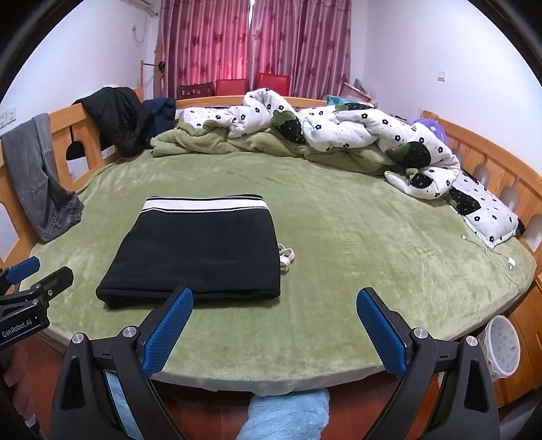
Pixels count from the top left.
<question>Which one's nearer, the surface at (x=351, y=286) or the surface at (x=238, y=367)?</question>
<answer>The surface at (x=238, y=367).</answer>
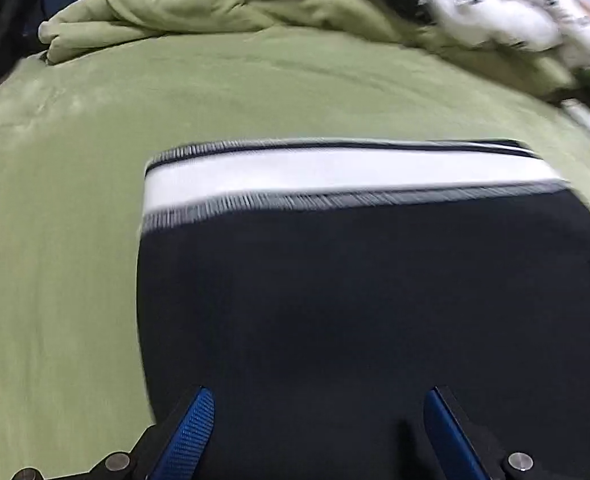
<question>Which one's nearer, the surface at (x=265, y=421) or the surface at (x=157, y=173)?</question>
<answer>The surface at (x=265, y=421).</answer>
